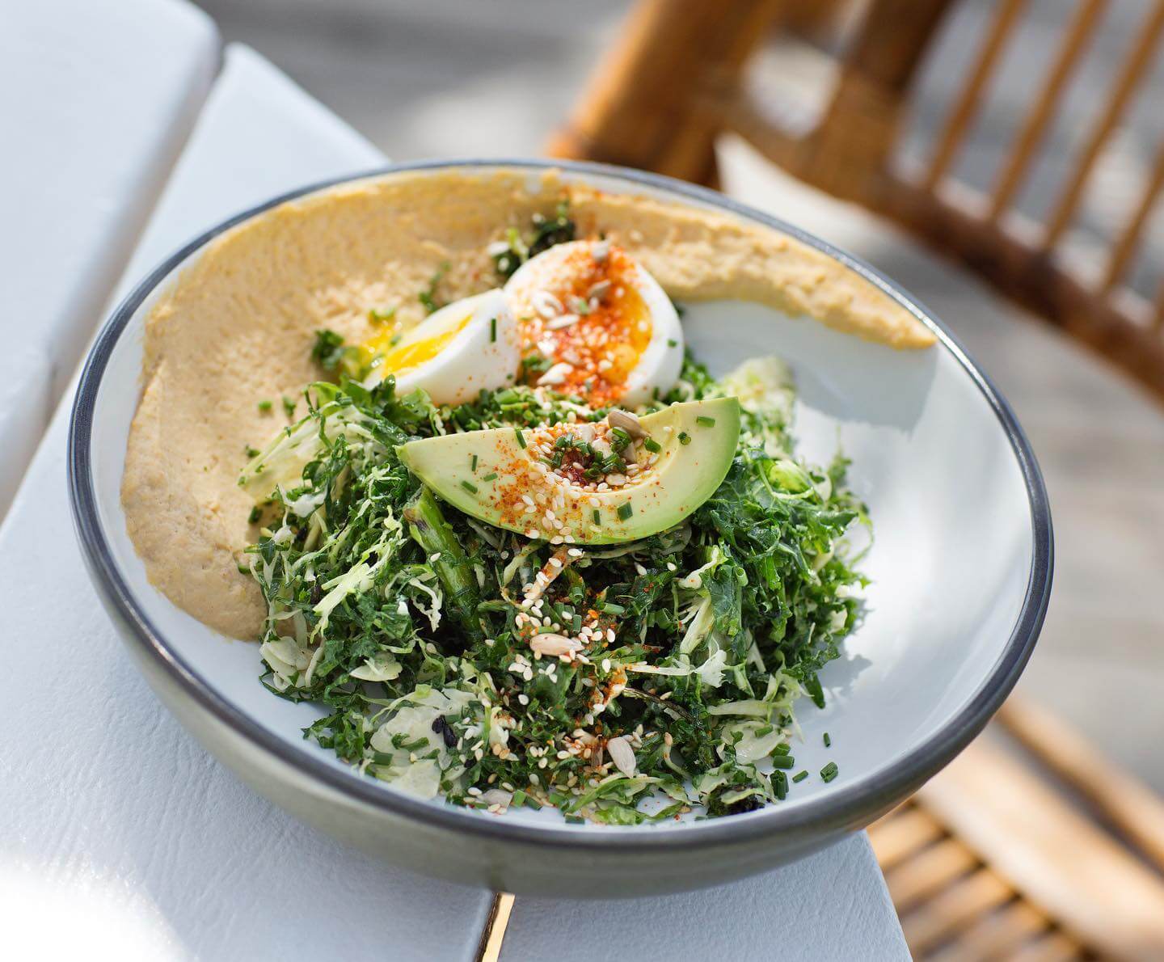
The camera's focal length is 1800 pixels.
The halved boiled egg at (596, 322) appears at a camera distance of 51.4 centimetres.
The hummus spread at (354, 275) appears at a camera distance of 51.6 centimetres.
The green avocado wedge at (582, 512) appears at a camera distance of 43.7 centimetres.
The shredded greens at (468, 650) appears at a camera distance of 43.2 centimetres.
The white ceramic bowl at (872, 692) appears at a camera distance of 44.5 centimetres.
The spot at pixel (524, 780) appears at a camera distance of 41.2 centimetres.
